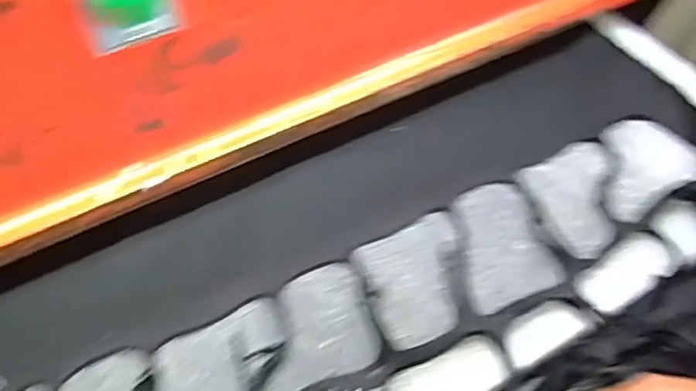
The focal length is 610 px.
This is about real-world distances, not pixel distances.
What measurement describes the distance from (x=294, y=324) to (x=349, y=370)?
6.5 cm

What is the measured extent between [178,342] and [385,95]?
31.2 centimetres

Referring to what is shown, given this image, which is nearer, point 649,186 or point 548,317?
point 548,317

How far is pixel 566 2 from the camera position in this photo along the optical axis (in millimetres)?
718

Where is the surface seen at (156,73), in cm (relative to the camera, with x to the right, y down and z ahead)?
(-15.4, -9.8, 48.8)

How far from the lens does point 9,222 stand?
0.583 meters

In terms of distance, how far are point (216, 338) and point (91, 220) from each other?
0.493 feet

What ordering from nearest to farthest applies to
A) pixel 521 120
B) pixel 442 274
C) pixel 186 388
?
pixel 186 388
pixel 442 274
pixel 521 120

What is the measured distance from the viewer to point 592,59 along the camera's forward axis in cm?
69.8

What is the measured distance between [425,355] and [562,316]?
4.96 inches

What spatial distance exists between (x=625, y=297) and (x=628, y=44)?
337mm

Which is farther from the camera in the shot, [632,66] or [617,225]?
[632,66]

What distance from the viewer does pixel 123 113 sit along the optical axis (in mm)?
519

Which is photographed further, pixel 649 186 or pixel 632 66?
pixel 632 66

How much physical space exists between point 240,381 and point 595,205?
0.381 m

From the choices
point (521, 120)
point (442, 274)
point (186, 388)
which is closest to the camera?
point (186, 388)

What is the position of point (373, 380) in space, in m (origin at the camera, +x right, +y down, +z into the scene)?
(0.021, 0.153, 0.504)

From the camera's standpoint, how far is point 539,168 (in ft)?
2.117

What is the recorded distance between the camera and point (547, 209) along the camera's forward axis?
597mm

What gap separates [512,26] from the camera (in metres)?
0.690

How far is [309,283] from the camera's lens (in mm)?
559

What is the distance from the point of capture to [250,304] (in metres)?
0.543

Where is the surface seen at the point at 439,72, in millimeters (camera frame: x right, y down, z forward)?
(98, -133, 654)
